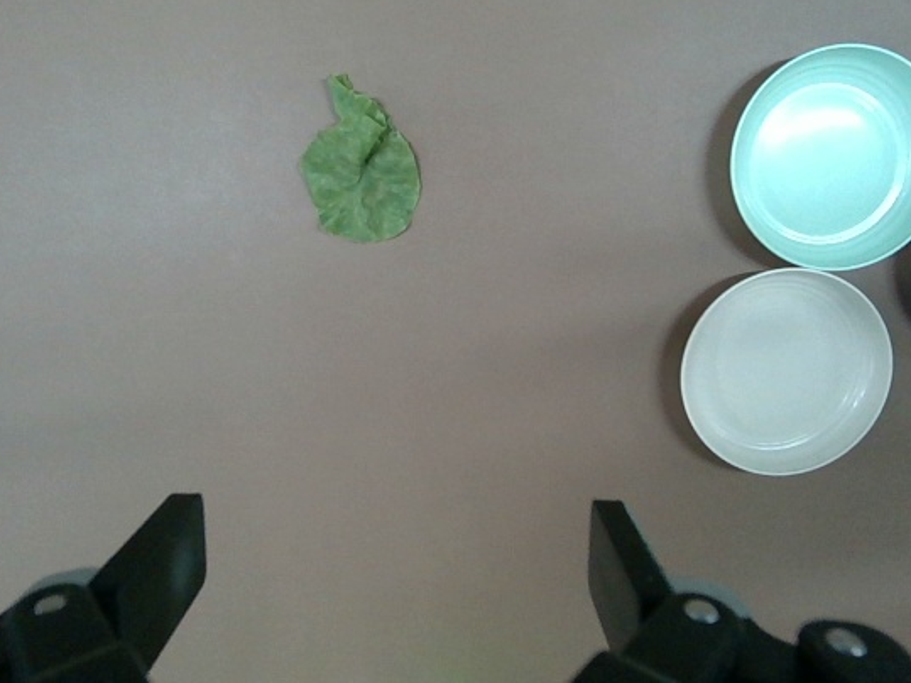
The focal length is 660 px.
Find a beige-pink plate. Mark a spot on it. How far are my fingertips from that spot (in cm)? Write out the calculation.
Where the fingertips would meet: pixel (398, 532), depth ≈ 16.4 cm
Beige-pink plate: pixel (786, 372), depth ≈ 61.7 cm
Ahead = object depth - fingertip depth = 61.7 - 16.4 = 45.3 cm
Right of the fingertips ≈ 33.9 cm
Down from the fingertips ≈ 2.1 cm
Total distance = sqrt(ahead^2 + right^2 + down^2) = sqrt(45.3^2 + 33.9^2 + 2.1^2) = 56.6 cm
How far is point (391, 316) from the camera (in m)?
0.614
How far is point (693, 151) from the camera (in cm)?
59.6
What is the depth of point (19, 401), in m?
0.620
